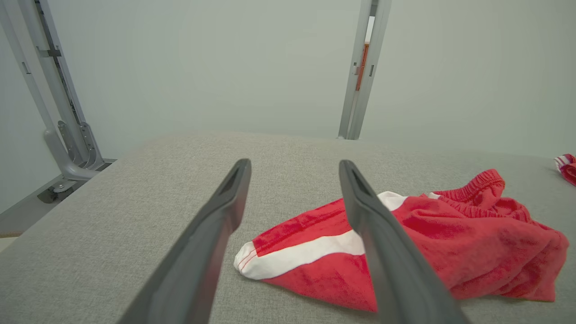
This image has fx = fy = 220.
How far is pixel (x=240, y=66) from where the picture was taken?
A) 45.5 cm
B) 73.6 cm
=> B
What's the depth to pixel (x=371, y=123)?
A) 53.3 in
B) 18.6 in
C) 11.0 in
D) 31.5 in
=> D
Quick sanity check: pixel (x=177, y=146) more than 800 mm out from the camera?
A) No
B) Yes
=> A
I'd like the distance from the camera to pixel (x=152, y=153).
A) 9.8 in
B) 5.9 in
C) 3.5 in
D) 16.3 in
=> D
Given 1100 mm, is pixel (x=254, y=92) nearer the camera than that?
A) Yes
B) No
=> A
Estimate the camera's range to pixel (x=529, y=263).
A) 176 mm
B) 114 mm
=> A
